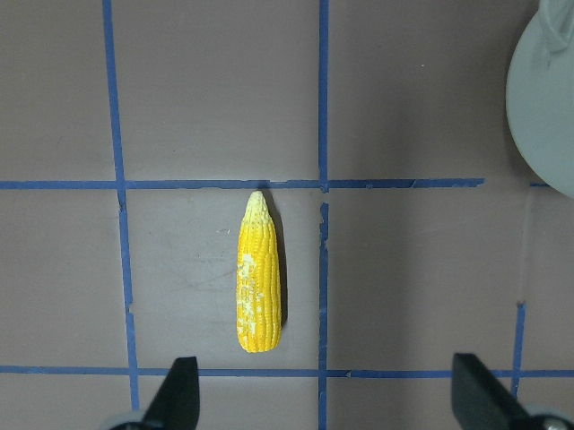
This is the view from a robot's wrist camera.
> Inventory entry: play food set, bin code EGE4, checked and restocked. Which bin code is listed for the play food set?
EGE4
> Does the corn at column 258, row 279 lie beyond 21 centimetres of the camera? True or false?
True.
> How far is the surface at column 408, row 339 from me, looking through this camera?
51.1 centimetres.
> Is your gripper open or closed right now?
Open
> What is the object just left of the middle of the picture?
An ear of corn
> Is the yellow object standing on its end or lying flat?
Lying flat
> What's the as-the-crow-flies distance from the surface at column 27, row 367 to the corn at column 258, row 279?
33.6 centimetres.
